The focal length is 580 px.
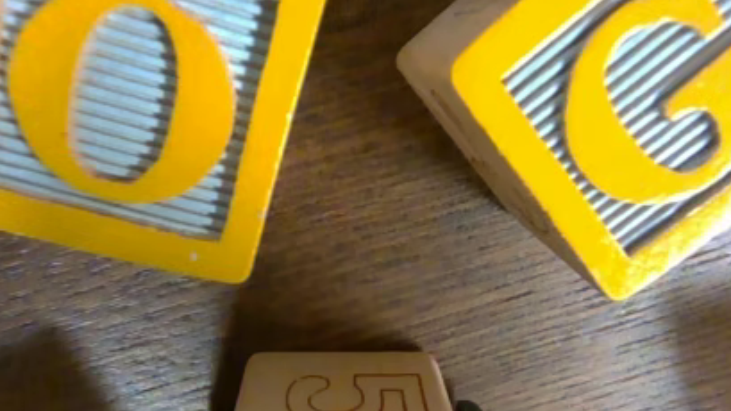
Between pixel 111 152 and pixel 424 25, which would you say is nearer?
pixel 111 152

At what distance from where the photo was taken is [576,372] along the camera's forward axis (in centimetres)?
9.8

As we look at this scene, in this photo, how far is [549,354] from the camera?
0.317 feet

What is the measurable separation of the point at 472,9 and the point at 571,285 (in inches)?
1.95

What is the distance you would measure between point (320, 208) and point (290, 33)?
0.129ft

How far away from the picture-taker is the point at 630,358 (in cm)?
9.8

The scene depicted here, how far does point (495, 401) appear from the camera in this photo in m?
0.098

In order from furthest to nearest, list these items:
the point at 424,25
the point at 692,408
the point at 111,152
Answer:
the point at 692,408, the point at 424,25, the point at 111,152

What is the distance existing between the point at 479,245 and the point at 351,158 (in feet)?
0.079

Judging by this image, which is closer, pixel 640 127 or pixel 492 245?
pixel 640 127

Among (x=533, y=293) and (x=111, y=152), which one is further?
(x=533, y=293)

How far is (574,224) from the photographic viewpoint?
0.057m

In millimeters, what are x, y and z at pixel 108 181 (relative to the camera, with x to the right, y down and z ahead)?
(-23, -2, 52)

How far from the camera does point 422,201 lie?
88 mm

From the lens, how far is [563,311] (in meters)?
0.095

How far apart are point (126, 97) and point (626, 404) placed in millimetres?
94

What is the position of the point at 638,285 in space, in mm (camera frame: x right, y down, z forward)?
(27, 8, 59)

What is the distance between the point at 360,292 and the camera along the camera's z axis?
0.091 meters

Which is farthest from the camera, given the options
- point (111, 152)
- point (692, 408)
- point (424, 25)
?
point (692, 408)

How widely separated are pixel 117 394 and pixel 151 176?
2.22 inches

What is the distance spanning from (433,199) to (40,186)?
0.054 meters

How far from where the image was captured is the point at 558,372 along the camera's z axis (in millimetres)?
98

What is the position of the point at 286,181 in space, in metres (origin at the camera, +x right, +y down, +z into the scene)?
(-0.012, -0.003, 0.085)
